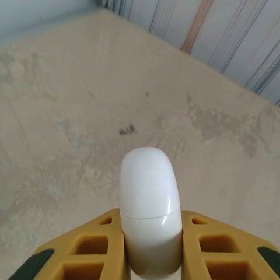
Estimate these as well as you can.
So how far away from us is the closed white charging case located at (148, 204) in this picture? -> Approximately 6.9 centimeters.
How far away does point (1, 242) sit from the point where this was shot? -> Approximately 22.6 centimeters.
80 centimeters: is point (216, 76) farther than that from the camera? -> No.
